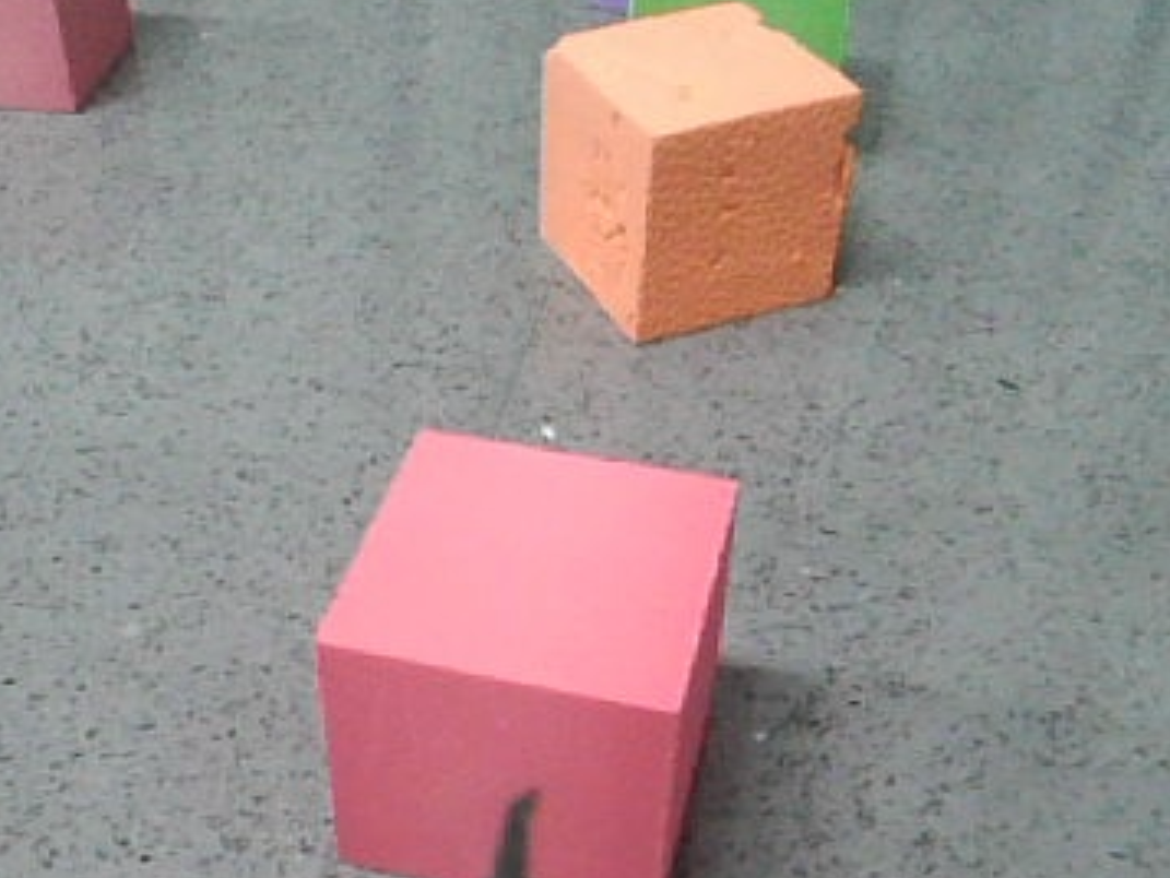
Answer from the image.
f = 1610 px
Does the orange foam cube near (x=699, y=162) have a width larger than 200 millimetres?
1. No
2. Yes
1.

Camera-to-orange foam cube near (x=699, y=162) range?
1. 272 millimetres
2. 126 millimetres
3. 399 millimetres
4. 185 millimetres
3.

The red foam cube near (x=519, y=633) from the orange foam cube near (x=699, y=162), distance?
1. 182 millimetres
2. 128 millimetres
1.

